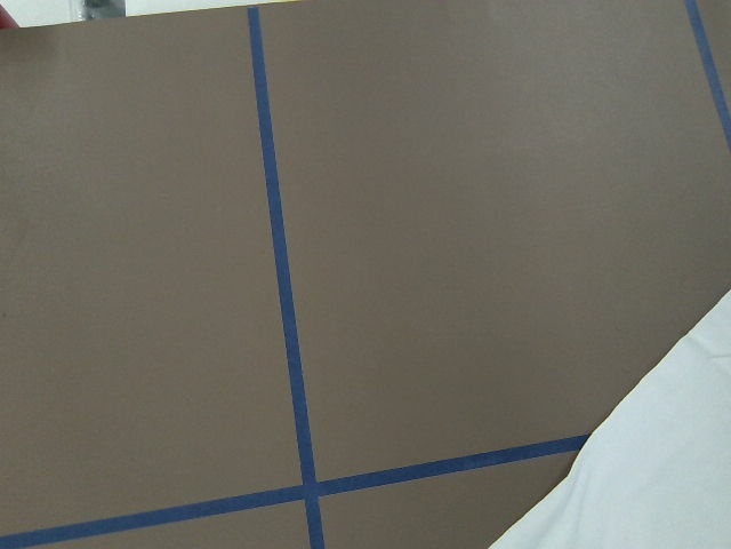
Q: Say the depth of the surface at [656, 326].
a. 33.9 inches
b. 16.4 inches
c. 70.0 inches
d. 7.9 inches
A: b
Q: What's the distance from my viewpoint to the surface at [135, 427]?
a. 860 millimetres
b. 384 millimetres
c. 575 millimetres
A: b
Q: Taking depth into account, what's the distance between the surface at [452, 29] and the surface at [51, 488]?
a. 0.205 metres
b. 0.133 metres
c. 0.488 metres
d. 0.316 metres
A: c
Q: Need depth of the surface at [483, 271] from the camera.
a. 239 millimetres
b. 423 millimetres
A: b
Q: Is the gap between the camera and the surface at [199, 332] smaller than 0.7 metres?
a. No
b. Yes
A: b
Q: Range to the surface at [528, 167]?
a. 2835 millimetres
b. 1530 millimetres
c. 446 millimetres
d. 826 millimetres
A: c
